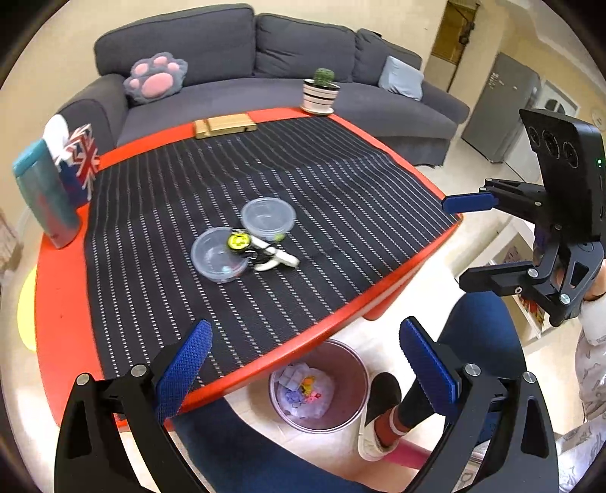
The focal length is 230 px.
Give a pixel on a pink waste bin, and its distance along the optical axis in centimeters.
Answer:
(320, 387), 56.8 centimeters

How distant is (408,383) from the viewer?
2.074 ft

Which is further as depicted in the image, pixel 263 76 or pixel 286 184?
pixel 263 76

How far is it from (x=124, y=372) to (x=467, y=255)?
1.388 metres

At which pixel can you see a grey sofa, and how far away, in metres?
(265, 57), 0.864 metres

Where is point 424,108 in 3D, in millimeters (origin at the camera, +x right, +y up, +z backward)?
(801, 1001, -1187)

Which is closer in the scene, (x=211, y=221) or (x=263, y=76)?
(x=211, y=221)

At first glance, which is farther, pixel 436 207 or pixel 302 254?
pixel 436 207

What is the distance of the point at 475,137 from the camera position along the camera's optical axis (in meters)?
2.368

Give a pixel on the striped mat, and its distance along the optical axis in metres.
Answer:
(227,182), 0.305 metres

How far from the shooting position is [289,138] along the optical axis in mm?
434

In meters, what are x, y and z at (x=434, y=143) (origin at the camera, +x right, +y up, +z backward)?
(0.933, 0.817, -1.344)

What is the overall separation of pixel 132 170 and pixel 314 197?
33.2 cm

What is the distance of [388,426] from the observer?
0.422 m

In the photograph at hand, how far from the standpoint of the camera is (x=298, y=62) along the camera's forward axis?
0.925 meters

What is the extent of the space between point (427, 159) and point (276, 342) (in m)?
1.740

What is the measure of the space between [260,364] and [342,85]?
4.526 feet

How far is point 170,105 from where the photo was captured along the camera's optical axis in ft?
1.983

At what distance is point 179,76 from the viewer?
0.642 m

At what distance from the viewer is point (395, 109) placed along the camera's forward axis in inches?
38.54

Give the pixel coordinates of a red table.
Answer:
(61,311)
